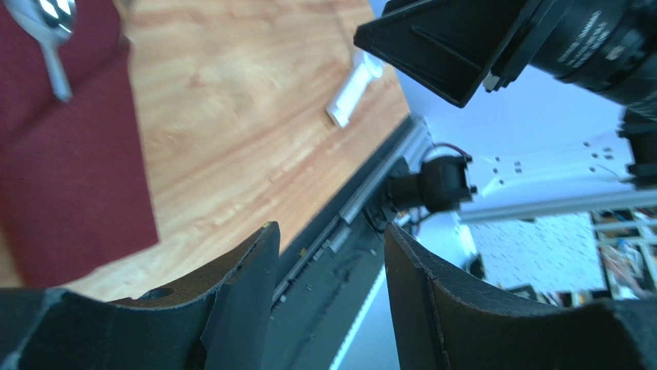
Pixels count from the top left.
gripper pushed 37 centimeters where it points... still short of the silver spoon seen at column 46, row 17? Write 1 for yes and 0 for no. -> 0
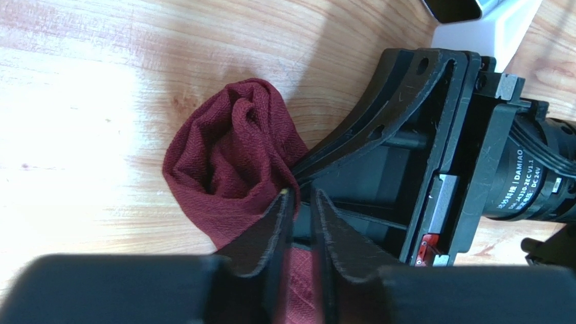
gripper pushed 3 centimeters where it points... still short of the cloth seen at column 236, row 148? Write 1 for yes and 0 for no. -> 0
